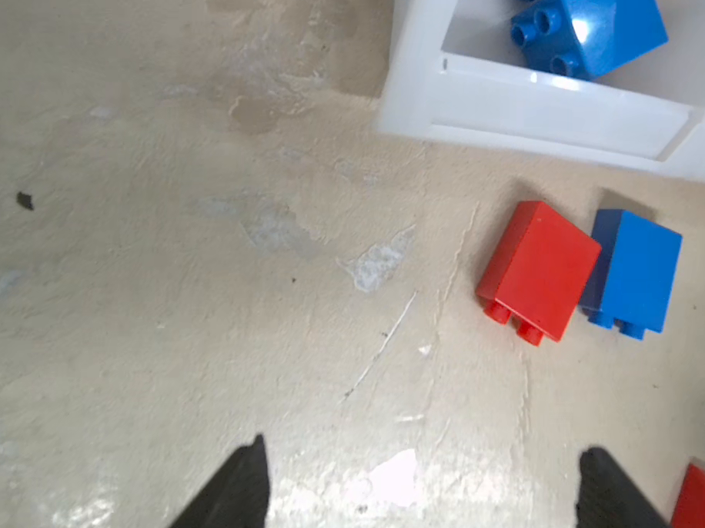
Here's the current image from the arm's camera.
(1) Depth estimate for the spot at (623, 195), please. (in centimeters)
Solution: It's roughly 20.5cm from the lens.
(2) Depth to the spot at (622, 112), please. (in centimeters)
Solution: 15.3cm or so.
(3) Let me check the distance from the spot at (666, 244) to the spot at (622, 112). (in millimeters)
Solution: Somewhere around 67mm.
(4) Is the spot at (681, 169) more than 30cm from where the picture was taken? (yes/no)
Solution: No.
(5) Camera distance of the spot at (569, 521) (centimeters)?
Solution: Estimated at 21.0cm.
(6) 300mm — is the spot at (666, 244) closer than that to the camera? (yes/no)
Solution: Yes.
